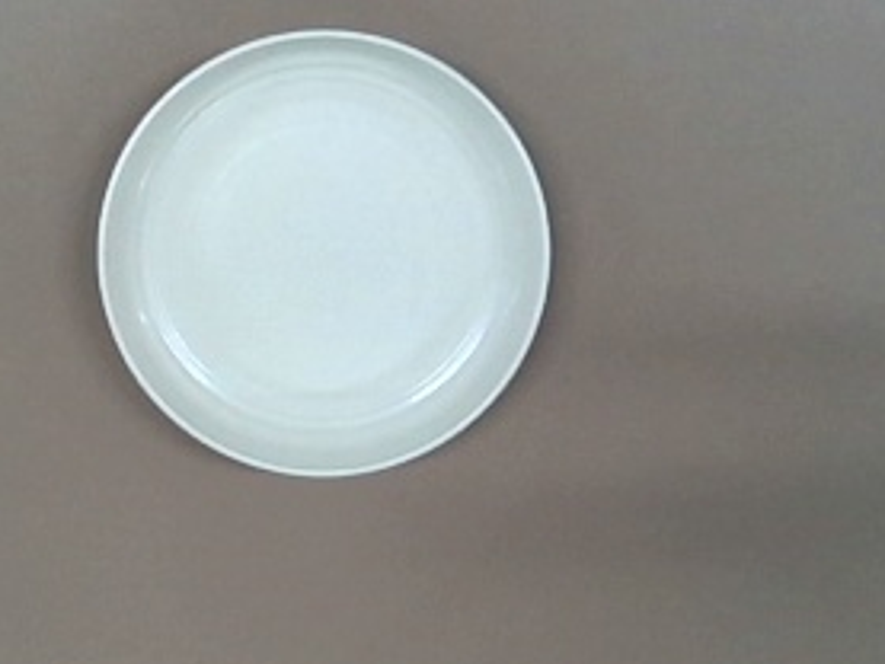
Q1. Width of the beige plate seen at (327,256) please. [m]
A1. Roughly 0.20 metres.

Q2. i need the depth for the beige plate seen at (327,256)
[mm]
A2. Roughly 563 millimetres.

